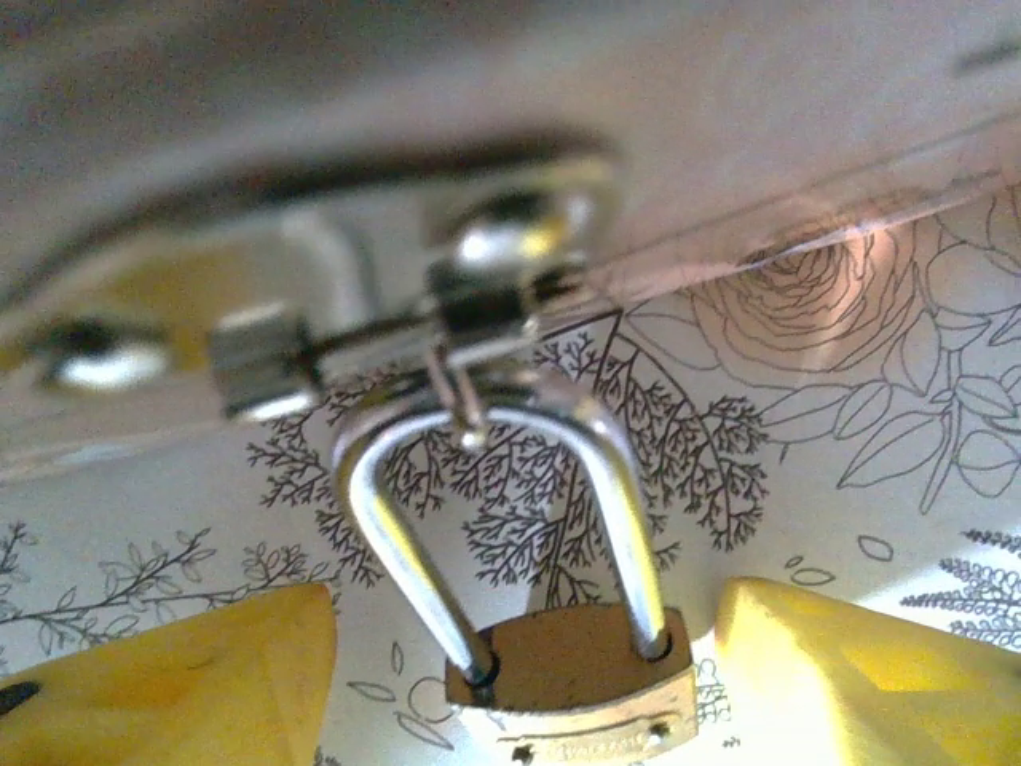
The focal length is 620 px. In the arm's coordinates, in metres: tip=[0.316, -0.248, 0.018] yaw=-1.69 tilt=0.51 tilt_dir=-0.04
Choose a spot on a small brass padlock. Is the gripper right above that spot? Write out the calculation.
Small brass padlock: at (591, 682)
Where the gripper would land: (527, 611)
Gap right in the picture ≈ 0.009 m
Gap up in the picture ≈ -0.005 m
Picture right, in the arm's axes = (cos(yaw), sin(yaw)) = (cos(-1.69), sin(-1.69)) = (-0.119, -0.993)
Picture up, in the arm's axes = (-sin(yaw), cos(yaw)) = (0.993, -0.119)
Move = gap right × picture right + gap up × picture up = 0.009 × (-0.119, -0.993) + (-0.005) × (0.993, -0.119) = (-0.006, -0.008) m
Goal = tip + move = (0.316, -0.248) + (-0.006, -0.008) = (0.310, -0.256) m
Distance to move = √((-0.006)² + (-0.008)²) = 0.010 m
Lined up (within 0.02 m)? 0.010 < 0.02, so yes
